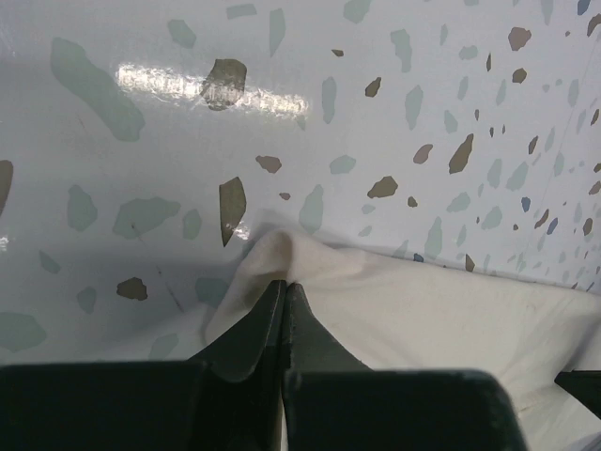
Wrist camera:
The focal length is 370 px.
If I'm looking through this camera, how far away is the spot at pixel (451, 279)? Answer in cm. 23 centimeters
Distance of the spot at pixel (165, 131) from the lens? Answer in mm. 120 millimeters
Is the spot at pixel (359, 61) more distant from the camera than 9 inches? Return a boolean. False
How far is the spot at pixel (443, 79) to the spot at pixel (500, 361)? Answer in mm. 243 millimeters
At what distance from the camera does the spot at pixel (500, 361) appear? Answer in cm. 30 centimeters
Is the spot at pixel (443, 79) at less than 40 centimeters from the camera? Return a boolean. True
